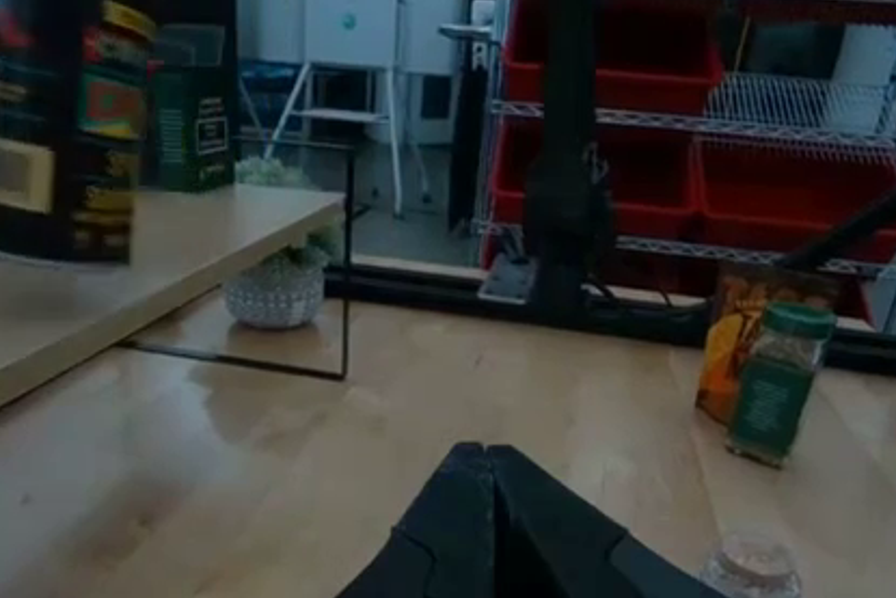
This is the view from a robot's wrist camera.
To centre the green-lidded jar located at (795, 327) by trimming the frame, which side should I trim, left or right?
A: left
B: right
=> A
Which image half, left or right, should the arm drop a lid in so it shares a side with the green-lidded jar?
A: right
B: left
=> A
